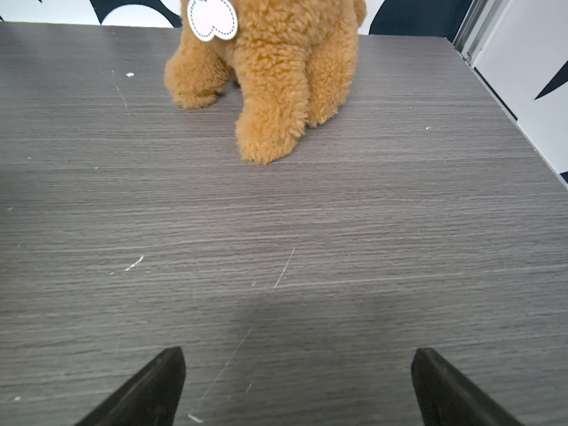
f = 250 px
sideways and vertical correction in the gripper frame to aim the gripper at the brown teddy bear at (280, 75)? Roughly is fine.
Left by 1 in; up by 4 in.

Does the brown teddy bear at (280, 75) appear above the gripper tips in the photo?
Yes.

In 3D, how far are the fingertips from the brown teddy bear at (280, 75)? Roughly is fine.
7 in.

